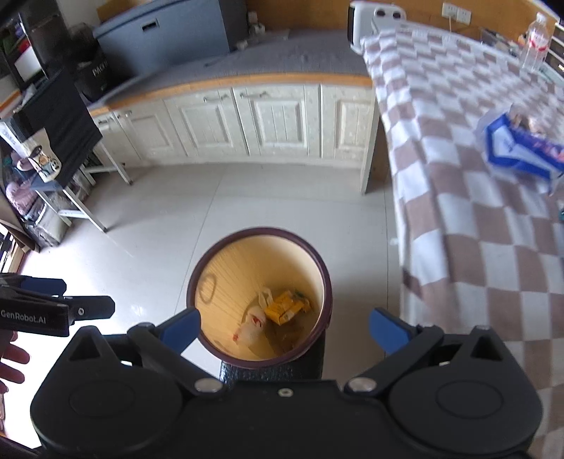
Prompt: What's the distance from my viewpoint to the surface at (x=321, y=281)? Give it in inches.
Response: Looks like 16.8 inches.

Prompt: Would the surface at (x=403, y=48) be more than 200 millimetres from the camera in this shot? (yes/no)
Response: Yes

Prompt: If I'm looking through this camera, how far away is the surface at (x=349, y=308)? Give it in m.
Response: Close to 0.883 metres.

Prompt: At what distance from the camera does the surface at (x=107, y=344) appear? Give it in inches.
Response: Around 2.6 inches.

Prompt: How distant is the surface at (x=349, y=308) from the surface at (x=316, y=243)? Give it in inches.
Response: About 11.1 inches apart.

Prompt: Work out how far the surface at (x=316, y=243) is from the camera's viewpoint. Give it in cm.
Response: Its depth is about 101.9 centimetres.

